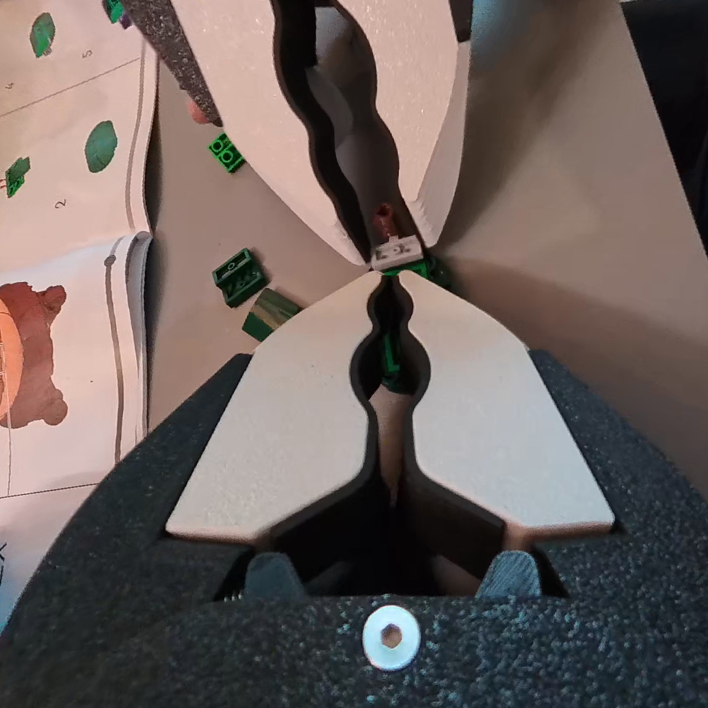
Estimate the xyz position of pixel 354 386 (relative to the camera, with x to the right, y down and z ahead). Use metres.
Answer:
(0.000, 0.006, 0.088)

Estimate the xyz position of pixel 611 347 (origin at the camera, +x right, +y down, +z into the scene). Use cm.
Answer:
(7.2, -0.2, 12.6)

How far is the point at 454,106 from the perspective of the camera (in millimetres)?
114

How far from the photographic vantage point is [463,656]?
5.1 centimetres

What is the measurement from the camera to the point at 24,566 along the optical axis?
17.8 cm

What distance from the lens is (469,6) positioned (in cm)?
10.1

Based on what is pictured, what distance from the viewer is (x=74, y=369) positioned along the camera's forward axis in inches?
7.24

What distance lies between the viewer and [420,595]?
0.134m

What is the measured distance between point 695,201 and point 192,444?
269mm

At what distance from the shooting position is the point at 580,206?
137mm

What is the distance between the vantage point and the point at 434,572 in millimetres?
132

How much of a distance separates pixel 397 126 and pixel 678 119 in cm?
21.9

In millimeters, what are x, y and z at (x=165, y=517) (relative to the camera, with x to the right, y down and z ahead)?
(-26, 22, 71)

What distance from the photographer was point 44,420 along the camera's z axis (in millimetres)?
187

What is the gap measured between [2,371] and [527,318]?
0.192 metres
